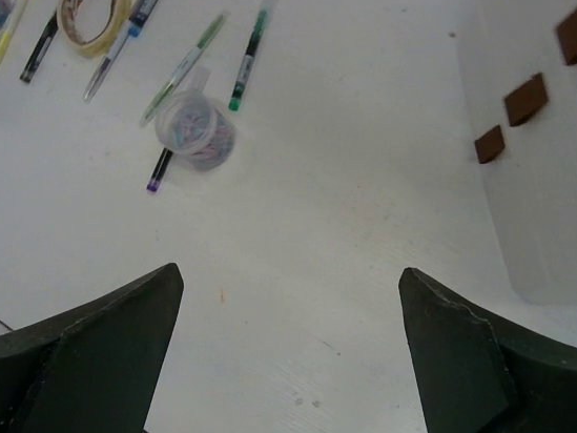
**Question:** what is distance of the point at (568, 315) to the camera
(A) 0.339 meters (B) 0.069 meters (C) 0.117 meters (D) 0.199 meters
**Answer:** A

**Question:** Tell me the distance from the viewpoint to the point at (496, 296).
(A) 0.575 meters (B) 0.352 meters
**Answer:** B

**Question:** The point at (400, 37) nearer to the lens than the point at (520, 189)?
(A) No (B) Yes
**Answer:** A

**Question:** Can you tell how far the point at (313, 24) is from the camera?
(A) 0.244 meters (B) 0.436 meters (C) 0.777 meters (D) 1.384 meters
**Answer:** B

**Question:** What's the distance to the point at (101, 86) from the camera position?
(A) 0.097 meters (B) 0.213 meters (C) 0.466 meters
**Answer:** C

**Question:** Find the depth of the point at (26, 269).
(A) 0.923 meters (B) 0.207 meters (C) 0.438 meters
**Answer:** C

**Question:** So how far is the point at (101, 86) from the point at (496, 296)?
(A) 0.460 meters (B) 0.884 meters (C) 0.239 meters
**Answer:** A

